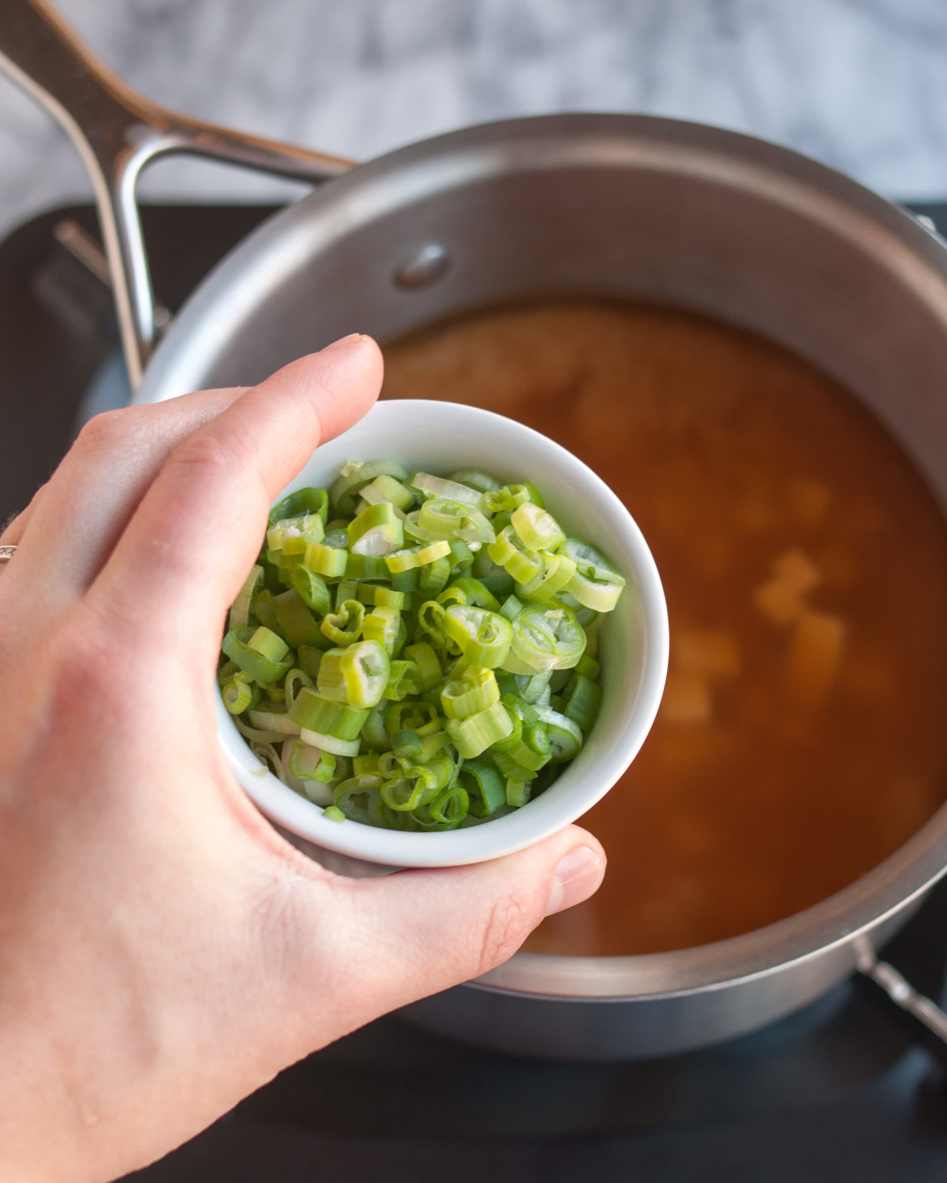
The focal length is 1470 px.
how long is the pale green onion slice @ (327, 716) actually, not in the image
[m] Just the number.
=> 0.013
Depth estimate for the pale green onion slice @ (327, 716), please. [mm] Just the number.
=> 272
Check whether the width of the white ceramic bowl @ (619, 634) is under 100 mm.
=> Yes.
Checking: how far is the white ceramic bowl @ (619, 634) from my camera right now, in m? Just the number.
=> 0.293
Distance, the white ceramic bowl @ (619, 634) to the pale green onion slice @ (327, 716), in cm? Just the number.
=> 6.2
